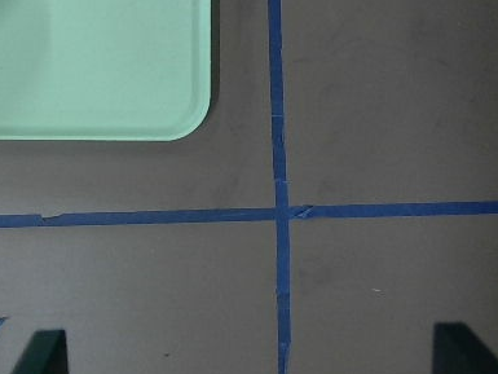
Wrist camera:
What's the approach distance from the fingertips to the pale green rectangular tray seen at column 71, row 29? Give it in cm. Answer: 32.1 centimetres
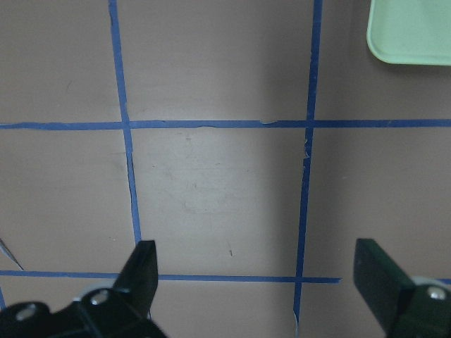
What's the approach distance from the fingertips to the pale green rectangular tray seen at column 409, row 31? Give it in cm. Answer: 26.4 centimetres
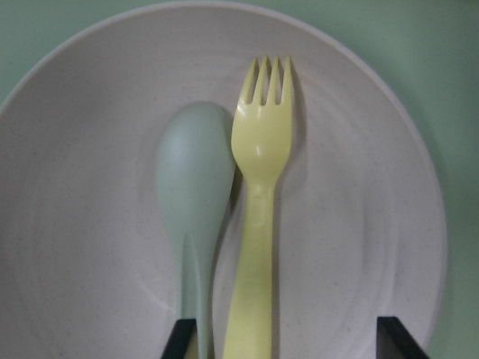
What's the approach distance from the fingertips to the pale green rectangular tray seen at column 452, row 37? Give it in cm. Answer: 4.3 centimetres
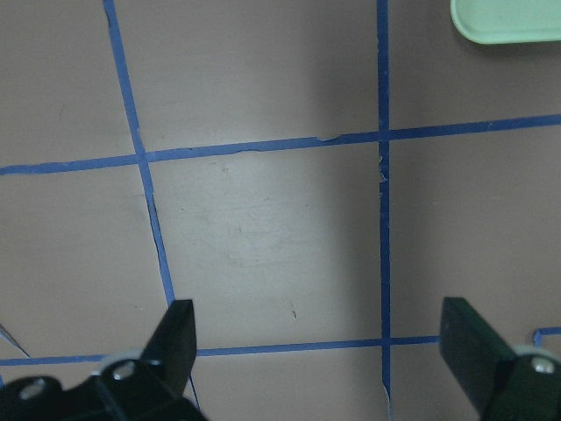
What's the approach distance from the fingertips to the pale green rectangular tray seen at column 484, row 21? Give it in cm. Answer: 24.1 centimetres
